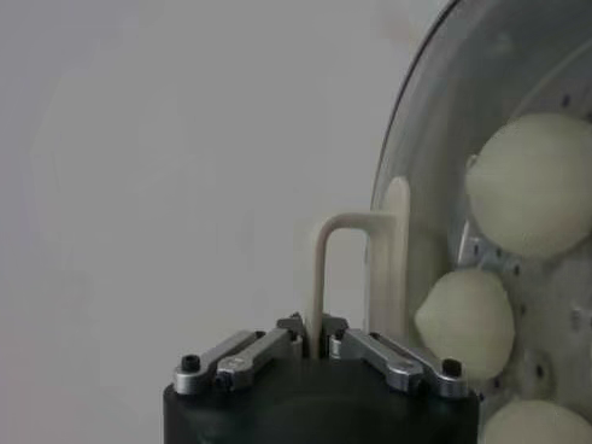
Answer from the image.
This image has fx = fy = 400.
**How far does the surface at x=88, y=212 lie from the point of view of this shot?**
The surface at x=88, y=212 appears at a camera distance of 51.1 centimetres.

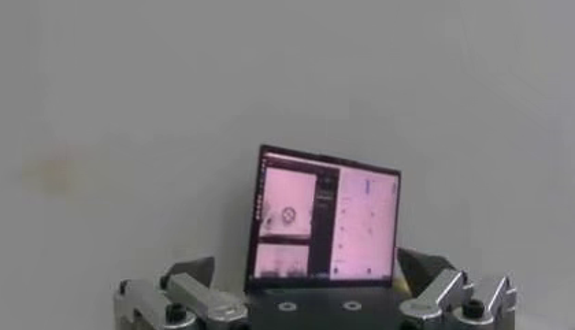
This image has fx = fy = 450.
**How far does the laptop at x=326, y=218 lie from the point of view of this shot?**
The laptop at x=326, y=218 appears at a camera distance of 85.9 centimetres.

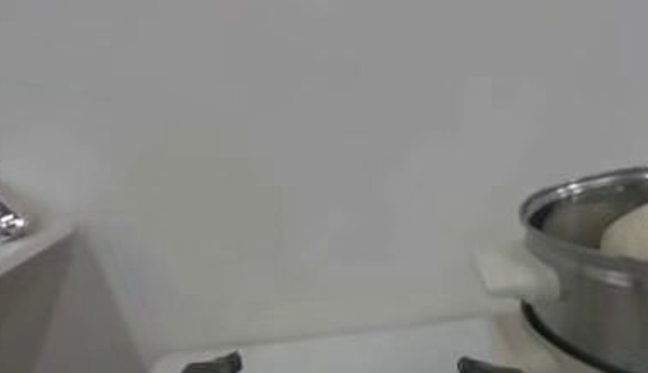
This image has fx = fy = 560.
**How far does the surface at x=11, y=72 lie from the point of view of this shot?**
The surface at x=11, y=72 appears at a camera distance of 70.9 centimetres.

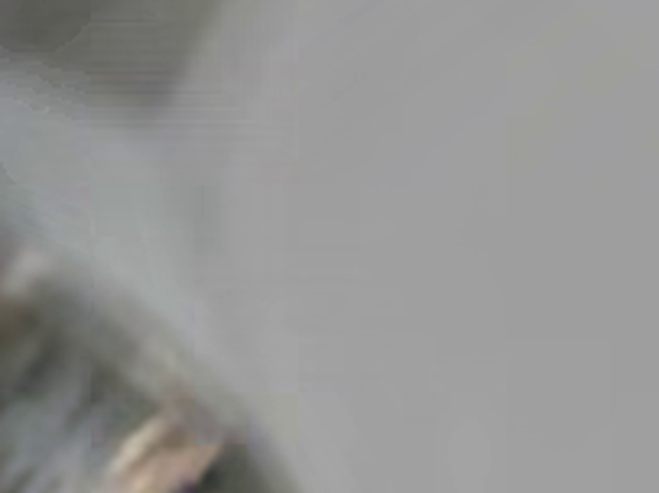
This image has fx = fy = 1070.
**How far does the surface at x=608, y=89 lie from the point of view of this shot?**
The surface at x=608, y=89 appears at a camera distance of 60.8 centimetres.

